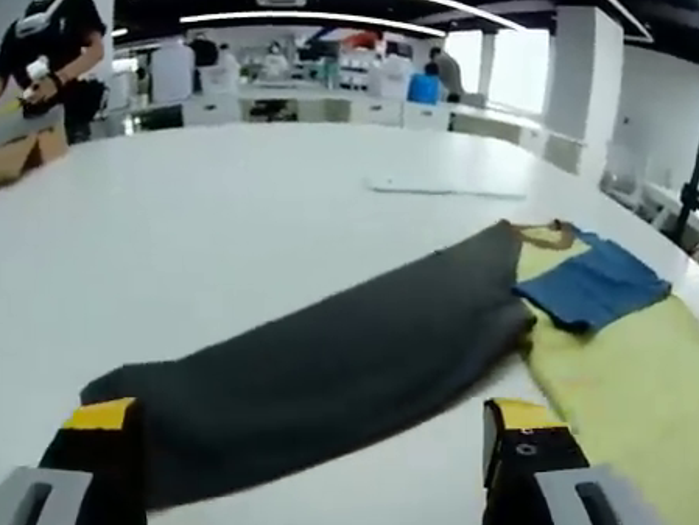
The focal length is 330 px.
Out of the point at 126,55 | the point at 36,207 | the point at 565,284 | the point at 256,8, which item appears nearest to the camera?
the point at 565,284

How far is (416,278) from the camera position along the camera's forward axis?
0.29 metres

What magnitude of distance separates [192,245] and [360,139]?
1.995 feet

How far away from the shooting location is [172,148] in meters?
0.69

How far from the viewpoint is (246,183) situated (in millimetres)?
477

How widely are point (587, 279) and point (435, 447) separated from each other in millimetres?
282

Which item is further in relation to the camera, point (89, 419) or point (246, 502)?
point (246, 502)

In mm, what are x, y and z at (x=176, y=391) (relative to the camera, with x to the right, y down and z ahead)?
(-98, 75, 161)

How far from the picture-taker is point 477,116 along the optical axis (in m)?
2.52

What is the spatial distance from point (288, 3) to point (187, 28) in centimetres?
190.1

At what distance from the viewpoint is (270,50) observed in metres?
5.04

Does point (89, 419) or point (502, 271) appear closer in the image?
point (89, 419)

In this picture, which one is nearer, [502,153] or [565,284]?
[565,284]

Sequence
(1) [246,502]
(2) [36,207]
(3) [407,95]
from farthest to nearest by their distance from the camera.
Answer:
(3) [407,95] > (2) [36,207] > (1) [246,502]

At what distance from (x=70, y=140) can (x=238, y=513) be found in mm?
1313

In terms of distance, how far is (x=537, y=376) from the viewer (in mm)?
194

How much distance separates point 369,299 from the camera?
0.26 m

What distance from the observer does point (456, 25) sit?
499.1 cm

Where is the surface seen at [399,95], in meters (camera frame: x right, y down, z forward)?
(0.414, -1.280, 2.313)

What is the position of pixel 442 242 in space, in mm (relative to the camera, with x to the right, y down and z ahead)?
(104, -22, 356)

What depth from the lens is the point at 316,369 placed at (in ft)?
0.63

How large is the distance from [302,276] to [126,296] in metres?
0.15

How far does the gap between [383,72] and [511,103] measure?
3.55 metres
